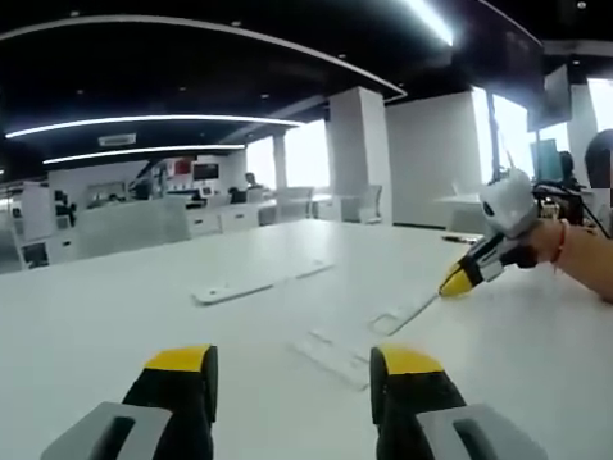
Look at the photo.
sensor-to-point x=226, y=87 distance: 4.14 meters
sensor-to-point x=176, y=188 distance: 5.29 meters
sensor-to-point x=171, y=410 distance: 0.06 meters
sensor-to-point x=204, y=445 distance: 0.06 meters
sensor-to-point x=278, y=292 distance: 0.44 meters
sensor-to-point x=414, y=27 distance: 2.61 meters
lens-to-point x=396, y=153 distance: 5.22 meters
